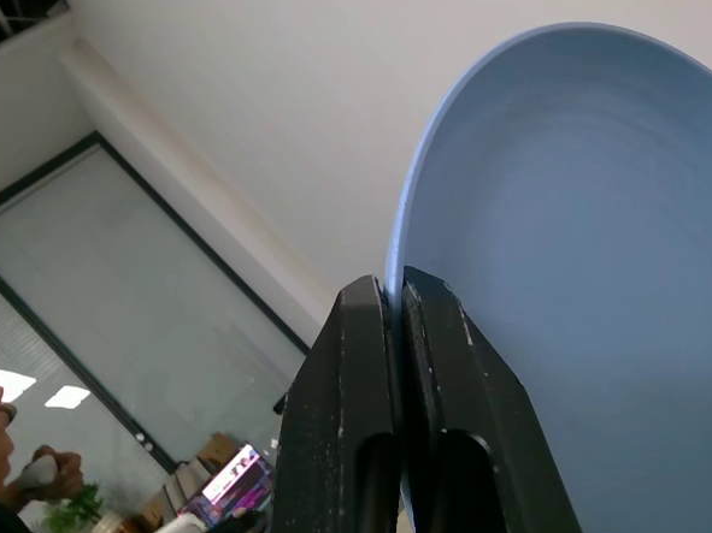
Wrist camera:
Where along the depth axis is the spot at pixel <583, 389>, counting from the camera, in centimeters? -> Depth: 12.8 centimeters.
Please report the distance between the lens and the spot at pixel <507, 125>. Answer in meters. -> It's 0.129 meters away.
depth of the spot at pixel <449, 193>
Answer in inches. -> It's about 4.7 inches away.
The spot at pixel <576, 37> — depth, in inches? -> Roughly 5.1 inches from the viewpoint.
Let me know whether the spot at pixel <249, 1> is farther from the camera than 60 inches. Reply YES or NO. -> NO
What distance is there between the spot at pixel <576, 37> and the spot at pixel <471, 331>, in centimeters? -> 10.2 centimeters
